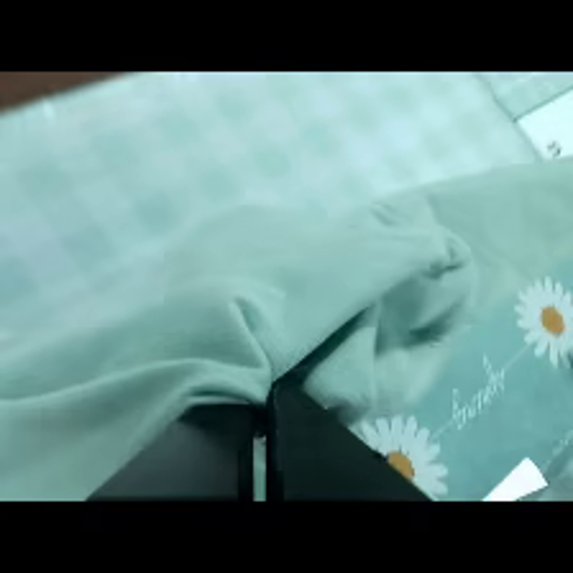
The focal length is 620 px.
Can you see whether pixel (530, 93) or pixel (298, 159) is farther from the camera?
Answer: Pixel (530, 93).
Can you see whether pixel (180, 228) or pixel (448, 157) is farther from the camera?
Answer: Pixel (448, 157).
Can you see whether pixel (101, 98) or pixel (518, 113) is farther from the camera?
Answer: Pixel (518, 113).
